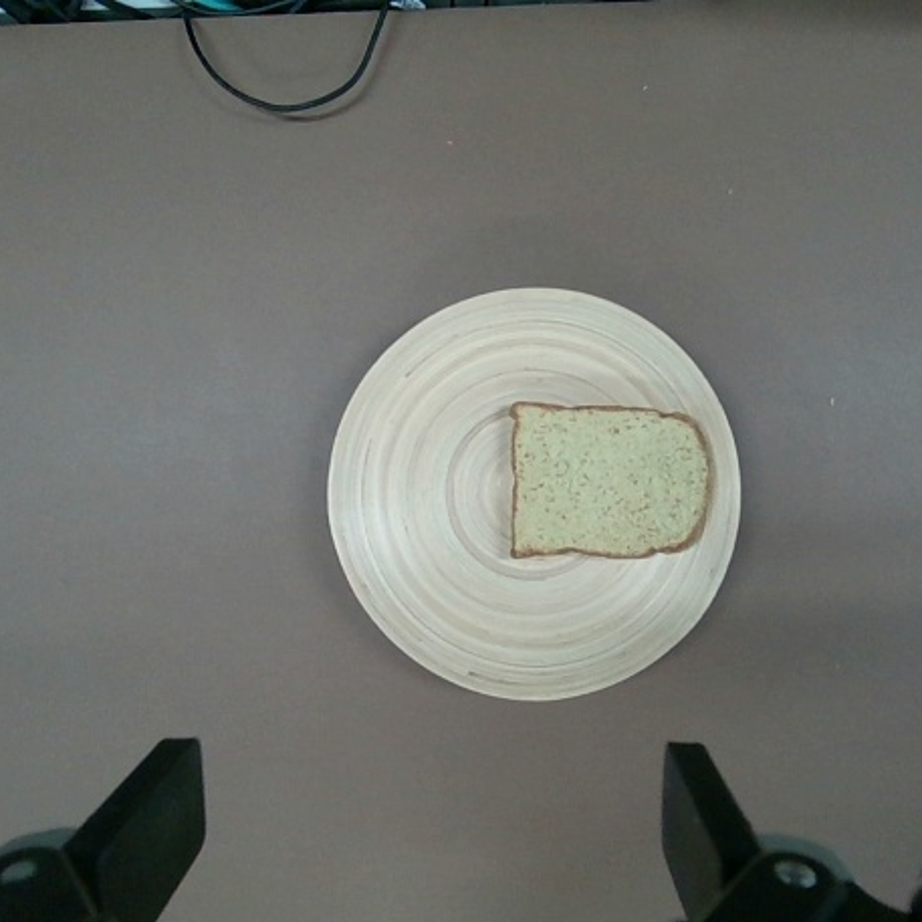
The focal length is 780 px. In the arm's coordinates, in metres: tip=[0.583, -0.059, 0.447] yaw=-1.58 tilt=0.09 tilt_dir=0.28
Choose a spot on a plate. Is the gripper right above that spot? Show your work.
Plate: pixel (559, 626)
Where the gripper would land: (486, 574)
Offset right in the image ≈ 0.054 m
Offset up in the image ≈ -0.041 m
Image right, in the arm's axes = (cos(yaw), sin(yaw)) = (cos(-1.58), sin(-1.58)) = (-0.009, -1.000)
Image up, in the arm's axes = (-sin(yaw), cos(yaw)) = (1.000, -0.009)
Move = offset right × image right + offset up × image up = 0.054 × (-0.009, -1.000) + (-0.041) × (1.000, -0.009) = (-0.041, -0.054) m
New position = tip + move = (0.583, -0.059) + (-0.041, -0.054) = (0.542, -0.113) m
Distance to move = √((-0.041)² + (-0.054)²) = 0.068 m
Lined up (within 0.02 m)? 0.068 ≥ 0.02, so no
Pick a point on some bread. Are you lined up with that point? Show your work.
Bread: pixel (612, 483)
Where the gripper would land: (486, 574)
Offset right in the image ≈ 0.094 m
Offset up in the image ≈ 0.068 m
Image right, in the arm's axes = (cos(yaw), sin(yaw)) = (cos(-1.58), sin(-1.58)) = (-0.009, -1.000)
Image up, in the arm's axes = (-sin(yaw), cos(yaw)) = (1.000, -0.009)
Move = offset right × image right + offset up × image up = 0.094 × (-0.009, -1.000) + 0.068 × (1.000, -0.009) = (0.067, -0.095) m
New position = tip + move = (0.583, -0.059) + (0.067, -0.095) = (0.650, -0.154) m
Distance to move = √(0.067² + (-0.095)²) = 0.116 m
Lined up (within 0.02 m)? 0.116 ≥ 0.02, so no
